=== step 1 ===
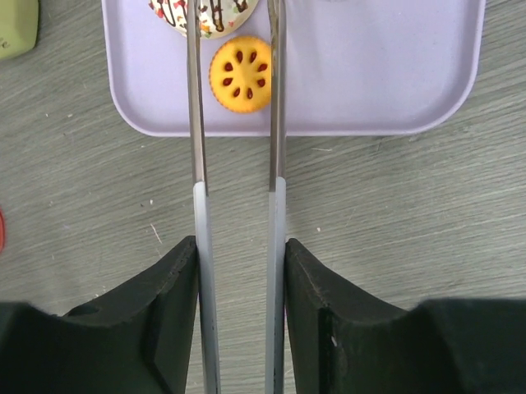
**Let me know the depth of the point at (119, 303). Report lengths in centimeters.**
7.5

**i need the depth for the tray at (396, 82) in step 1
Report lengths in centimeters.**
21.0

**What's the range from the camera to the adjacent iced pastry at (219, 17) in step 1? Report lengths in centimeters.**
20.2

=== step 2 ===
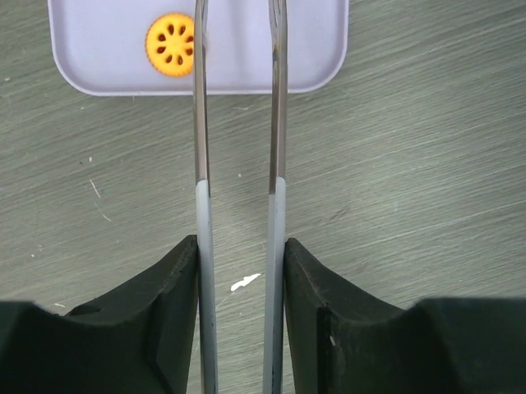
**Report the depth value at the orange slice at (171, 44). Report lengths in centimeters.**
26.5

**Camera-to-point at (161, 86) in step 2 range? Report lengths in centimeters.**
27.6

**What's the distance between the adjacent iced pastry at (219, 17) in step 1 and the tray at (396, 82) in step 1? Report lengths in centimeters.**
10.9

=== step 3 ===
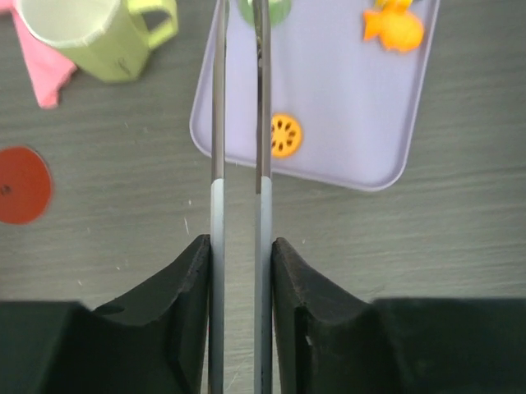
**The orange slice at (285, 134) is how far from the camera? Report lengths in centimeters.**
36.3

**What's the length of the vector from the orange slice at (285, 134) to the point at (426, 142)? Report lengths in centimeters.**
14.5

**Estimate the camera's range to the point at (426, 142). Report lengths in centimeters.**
37.3

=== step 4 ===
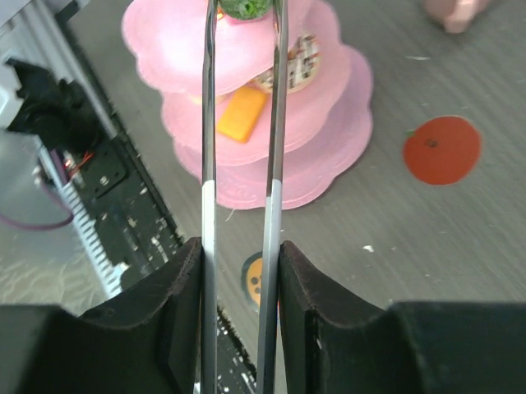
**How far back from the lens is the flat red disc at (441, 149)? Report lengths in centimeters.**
41.8

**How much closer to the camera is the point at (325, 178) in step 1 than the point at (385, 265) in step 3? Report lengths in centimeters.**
13.5

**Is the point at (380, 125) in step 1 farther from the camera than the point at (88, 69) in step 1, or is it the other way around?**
point at (88, 69) in step 1

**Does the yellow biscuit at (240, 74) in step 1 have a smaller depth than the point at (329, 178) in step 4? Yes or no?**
yes

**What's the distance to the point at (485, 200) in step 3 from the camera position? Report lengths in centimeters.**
37.1

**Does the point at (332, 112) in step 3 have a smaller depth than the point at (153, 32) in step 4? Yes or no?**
no

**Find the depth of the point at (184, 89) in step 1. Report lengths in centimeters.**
23.6

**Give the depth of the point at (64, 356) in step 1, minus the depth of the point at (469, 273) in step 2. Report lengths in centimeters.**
-26.7

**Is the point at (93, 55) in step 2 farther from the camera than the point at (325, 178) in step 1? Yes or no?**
yes

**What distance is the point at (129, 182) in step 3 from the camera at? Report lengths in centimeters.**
37.2

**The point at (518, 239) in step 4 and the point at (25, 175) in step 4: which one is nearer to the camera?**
point at (518, 239) in step 4

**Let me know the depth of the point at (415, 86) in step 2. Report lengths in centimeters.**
28.3

